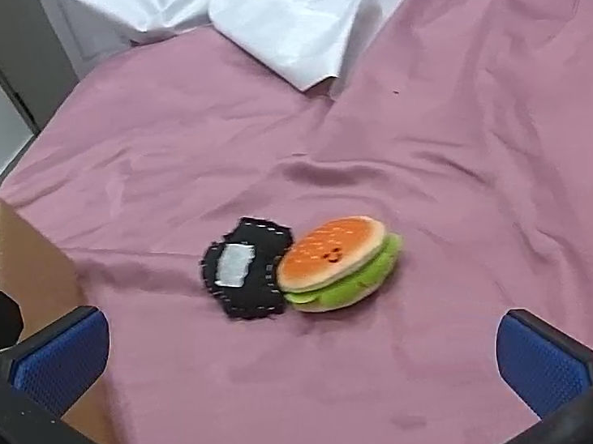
Measured along its longest side, the small burger plush near <340, 262> is about 6.2 centimeters.
